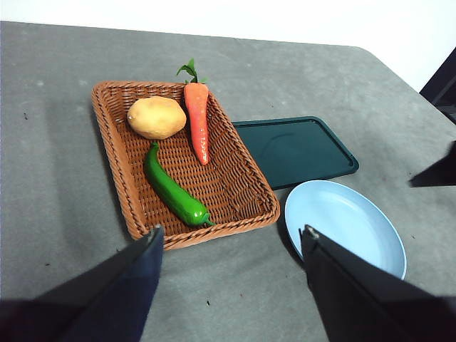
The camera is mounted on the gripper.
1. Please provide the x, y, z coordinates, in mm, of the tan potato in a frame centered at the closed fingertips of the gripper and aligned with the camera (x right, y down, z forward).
[-108, -104, 331]
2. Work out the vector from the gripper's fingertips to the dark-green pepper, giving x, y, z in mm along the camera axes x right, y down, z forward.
[-78, -5, 282]
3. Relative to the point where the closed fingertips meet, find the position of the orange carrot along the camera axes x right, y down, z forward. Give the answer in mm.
[-55, -105, 372]
